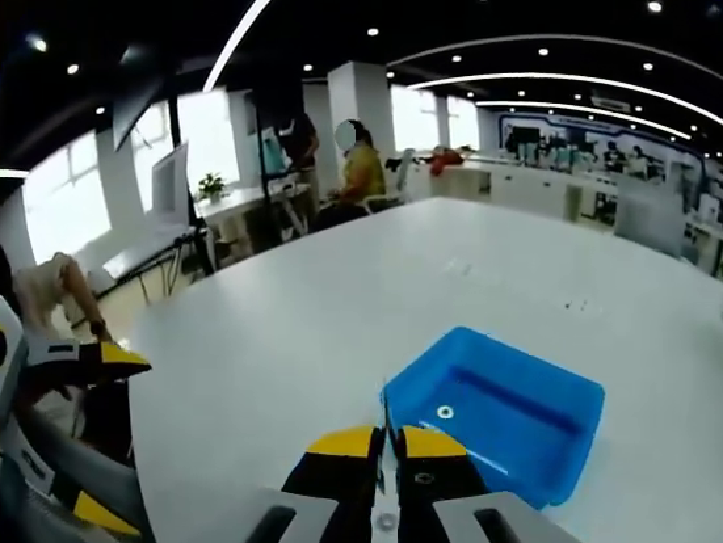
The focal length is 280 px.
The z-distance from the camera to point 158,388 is 29 cm.
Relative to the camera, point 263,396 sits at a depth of 28 cm.
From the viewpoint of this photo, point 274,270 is 60 cm away.
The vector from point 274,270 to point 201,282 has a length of 20 cm.
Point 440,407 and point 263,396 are 19 cm apart.
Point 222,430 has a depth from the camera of 23 cm.
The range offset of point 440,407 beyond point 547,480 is 10 cm.
